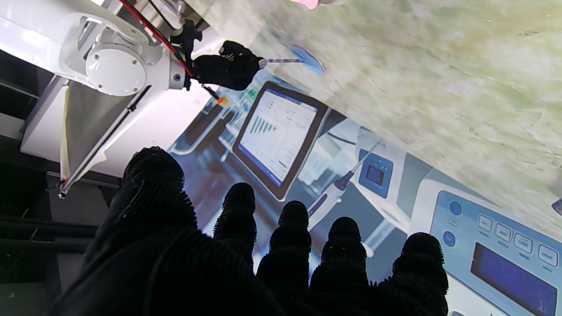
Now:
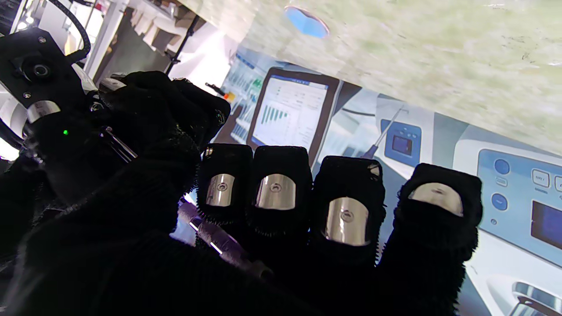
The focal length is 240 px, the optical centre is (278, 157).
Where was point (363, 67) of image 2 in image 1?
[350, 103]
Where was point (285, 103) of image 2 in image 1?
[276, 117]
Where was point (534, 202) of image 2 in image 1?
[476, 243]
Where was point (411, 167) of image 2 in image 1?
[380, 197]
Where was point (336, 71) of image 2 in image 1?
[326, 99]
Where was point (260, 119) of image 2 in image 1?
[249, 128]
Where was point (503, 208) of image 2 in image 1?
[451, 244]
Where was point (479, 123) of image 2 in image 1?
[441, 168]
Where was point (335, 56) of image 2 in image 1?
[327, 89]
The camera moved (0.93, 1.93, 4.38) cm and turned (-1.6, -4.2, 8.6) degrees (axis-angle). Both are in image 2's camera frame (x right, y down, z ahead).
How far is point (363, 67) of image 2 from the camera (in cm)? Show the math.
In image 1: (350, 103)
Lens distortion: small
With the camera's turn undone = (350, 103) rotated by (1.6, 4.2, -8.6) degrees = (360, 83)
Parallax in y = 83 - 67 = 16 px
Pixels from centre = 83 - 157 = -74 px
Depth = (focal length * move down - pixels from centre * move ahead) / parallax = (240 * 1.93 - (-74) * 4.38) / 16 = (463.2 - (-324.12)) / 16 = 787.32 / 16 = 49.2 cm
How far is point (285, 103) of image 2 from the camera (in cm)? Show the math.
In image 1: (276, 117)
Lens distortion: small
With the camera's turn undone = (276, 117) rotated by (1.6, 4.2, -8.6) degrees = (287, 109)
Parallax in y = 109 - 103 = 6 px, too small to triangulate
Estimated depth ≈ 92.9 cm
